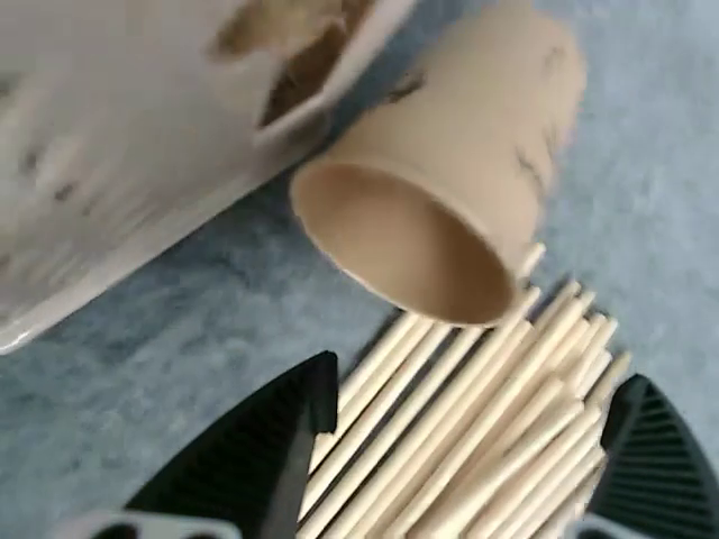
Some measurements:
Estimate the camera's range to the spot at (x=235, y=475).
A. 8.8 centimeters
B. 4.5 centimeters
A. 8.8 centimeters
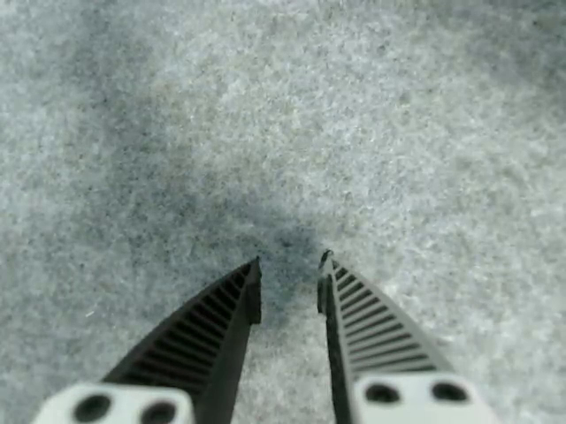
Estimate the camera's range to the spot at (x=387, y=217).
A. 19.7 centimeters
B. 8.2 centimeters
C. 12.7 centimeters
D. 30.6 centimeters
C. 12.7 centimeters
